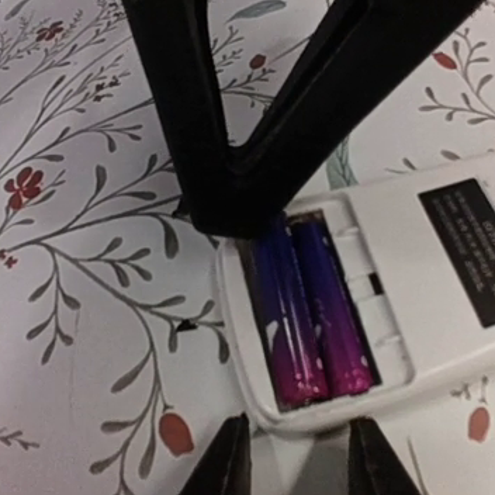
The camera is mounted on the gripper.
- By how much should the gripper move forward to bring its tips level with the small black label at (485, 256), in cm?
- 2.6 centimeters
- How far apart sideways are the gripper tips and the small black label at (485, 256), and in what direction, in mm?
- Right 43 millimeters
